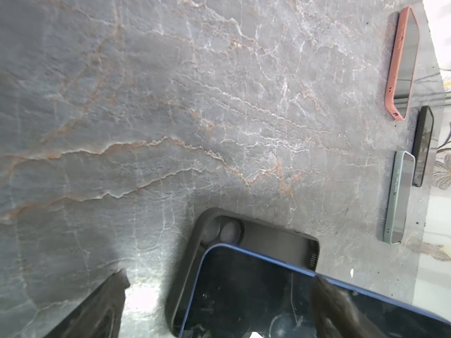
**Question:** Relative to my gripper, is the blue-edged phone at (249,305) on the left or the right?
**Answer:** In the photo, the blue-edged phone at (249,305) is found to the right of the gripper.

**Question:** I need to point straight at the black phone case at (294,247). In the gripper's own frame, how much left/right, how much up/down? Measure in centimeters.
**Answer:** The alignment correction needed for the black phone case at (294,247) in the tool frame is 7.2 centimeters to the right and 6.1 centimeters down.

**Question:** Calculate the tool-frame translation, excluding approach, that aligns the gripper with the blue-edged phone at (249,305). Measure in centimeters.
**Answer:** The alignment correction needed for the blue-edged phone at (249,305) in the gripper frame is 1.9 centimeters to the right and 3.3 centimeters down.

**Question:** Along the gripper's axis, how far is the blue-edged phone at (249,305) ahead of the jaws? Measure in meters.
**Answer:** Projected onto the approach axis, the distance from the fingertips to the blue-edged phone at (249,305) comes to 0.010 meters.

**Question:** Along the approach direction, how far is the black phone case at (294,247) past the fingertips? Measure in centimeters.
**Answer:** The approach depth from the fingertips to the black phone case at (294,247) is about 7.6 centimeters.

